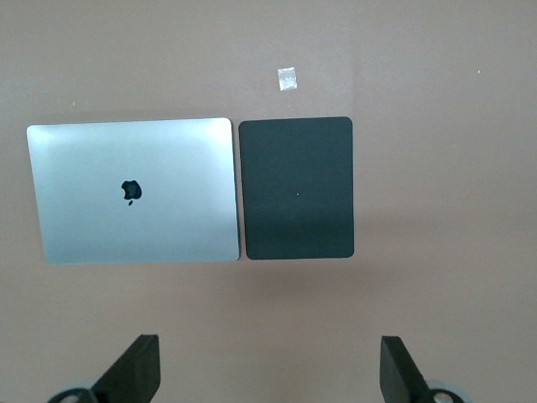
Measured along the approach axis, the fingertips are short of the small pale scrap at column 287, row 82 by 37.8 centimeters.
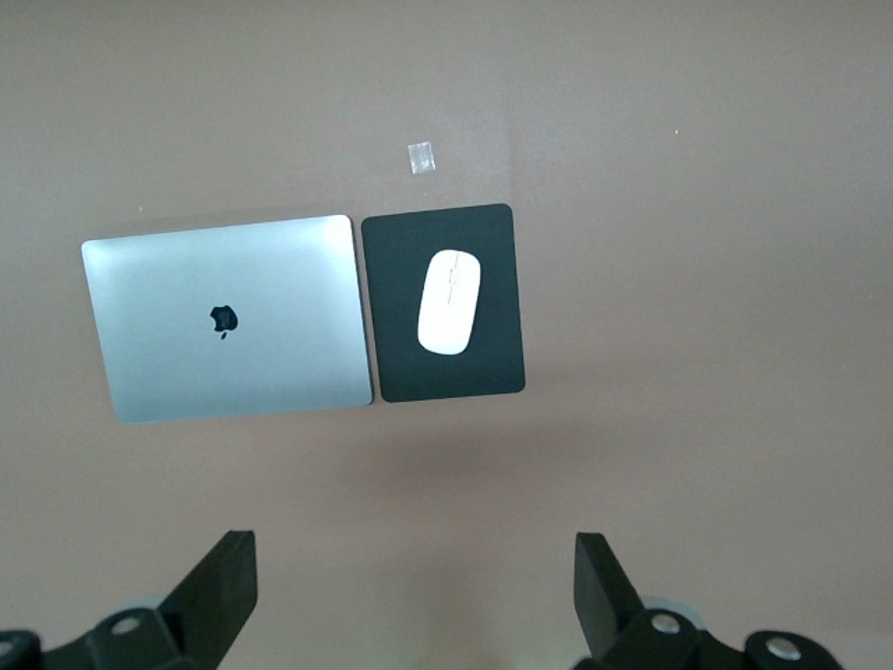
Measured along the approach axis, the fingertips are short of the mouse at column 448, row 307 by 42.9 centimeters.
